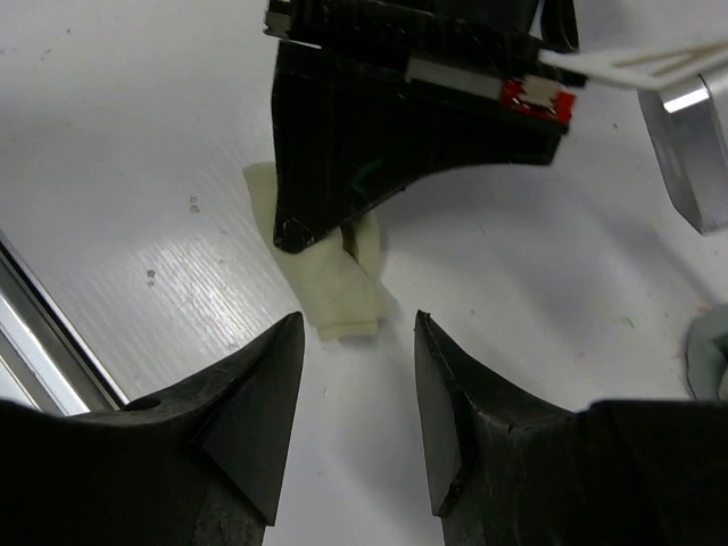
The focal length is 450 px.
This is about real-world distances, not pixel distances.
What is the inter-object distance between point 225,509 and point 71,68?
0.255 metres

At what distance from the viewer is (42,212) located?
22.5cm

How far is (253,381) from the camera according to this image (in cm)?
9.1

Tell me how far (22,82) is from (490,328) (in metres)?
0.275

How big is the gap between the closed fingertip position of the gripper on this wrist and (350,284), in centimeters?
5.4

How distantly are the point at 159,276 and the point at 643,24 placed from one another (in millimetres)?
290

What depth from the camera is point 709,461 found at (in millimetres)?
31

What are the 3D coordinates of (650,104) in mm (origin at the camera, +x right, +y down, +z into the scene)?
(78, -47, 125)

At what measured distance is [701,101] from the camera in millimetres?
114

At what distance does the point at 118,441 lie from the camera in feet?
0.149

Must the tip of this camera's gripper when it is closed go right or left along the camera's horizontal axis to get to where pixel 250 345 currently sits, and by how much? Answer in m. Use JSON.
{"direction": "left", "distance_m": 0.026}

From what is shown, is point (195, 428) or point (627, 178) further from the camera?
point (627, 178)

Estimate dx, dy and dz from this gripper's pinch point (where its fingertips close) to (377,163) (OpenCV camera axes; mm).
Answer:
(7, -58, 14)

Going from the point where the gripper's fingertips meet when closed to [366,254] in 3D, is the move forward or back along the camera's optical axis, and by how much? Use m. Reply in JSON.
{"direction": "forward", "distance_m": 0.065}

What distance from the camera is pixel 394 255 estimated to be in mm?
225

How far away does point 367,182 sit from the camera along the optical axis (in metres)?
0.169

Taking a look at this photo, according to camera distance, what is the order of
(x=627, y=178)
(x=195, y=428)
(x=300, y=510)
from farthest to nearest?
(x=627, y=178)
(x=300, y=510)
(x=195, y=428)

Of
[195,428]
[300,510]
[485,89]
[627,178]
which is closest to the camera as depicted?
[195,428]

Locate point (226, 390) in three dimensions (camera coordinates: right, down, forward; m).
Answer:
(-0.028, 0.023, 0.084)

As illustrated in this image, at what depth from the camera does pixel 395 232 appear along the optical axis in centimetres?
22.7

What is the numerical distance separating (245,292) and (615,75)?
0.177m

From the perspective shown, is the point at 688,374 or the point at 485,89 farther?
the point at 688,374

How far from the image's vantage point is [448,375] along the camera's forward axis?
0.301 ft

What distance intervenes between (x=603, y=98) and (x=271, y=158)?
17.9 cm

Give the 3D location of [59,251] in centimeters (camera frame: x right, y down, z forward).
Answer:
(-15.8, -1.0, 22.3)

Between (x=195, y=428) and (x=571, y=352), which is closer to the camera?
(x=195, y=428)

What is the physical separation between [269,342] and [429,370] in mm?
41
